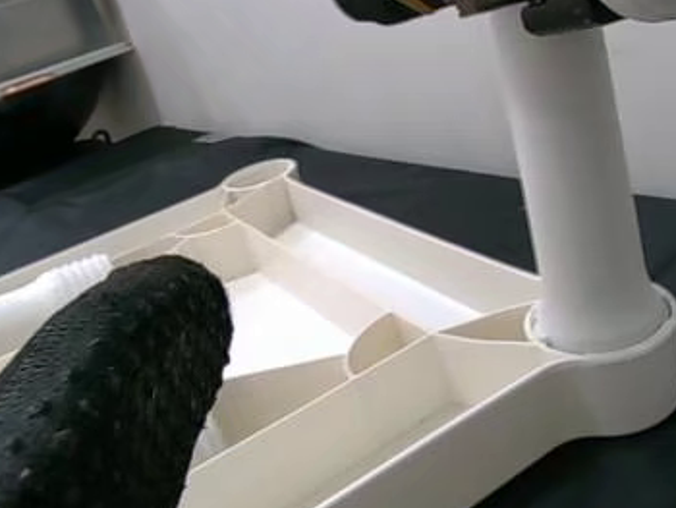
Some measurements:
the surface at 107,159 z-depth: 91.4cm
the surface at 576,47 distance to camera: 22.9cm
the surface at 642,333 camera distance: 25.9cm
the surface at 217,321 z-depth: 9.9cm
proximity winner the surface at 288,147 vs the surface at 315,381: the surface at 315,381
